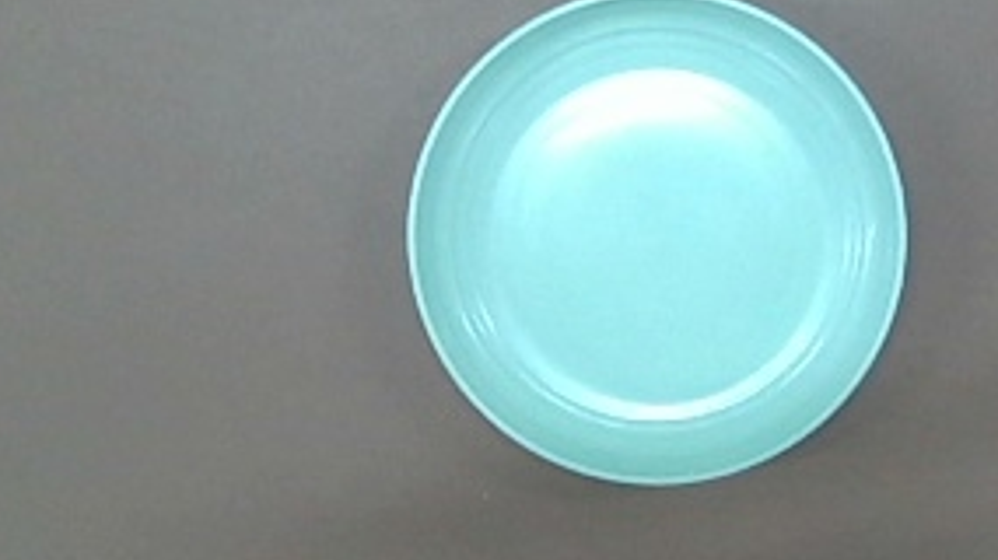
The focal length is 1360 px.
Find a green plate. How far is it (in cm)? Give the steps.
Pixel: (656, 187)
Endpoints: (481, 411), (833, 59)
Size in pixels = √((833 − 481)² + (411 − 59)²) = 498 px
Real size ≈ 19.8 cm
Distance from the camera = focal length × real size / size in pixels = 1360 × 19.8 / 498 = 54.1 cm
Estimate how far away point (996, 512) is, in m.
0.580
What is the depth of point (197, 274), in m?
0.564
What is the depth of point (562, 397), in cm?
56.2
